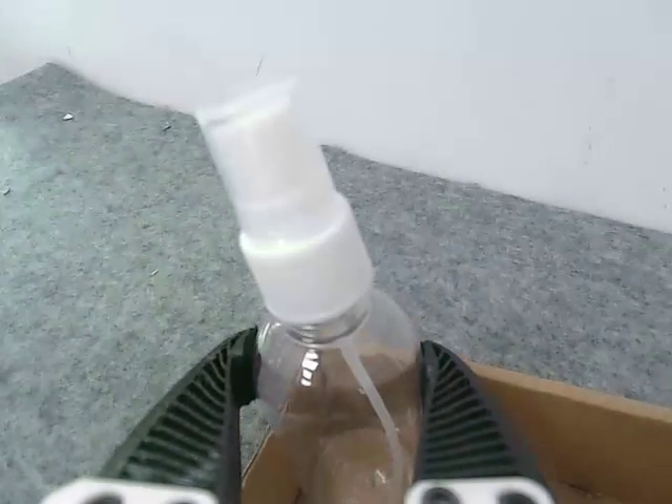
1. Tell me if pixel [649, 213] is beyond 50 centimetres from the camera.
Nope.
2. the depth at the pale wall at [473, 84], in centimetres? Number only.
27.0
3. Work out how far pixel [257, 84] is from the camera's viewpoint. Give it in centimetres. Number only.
34.9
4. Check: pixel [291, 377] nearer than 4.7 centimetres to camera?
Nope.
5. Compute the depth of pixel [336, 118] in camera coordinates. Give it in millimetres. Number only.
332
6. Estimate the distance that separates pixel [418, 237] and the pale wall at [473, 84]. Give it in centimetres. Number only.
9.2
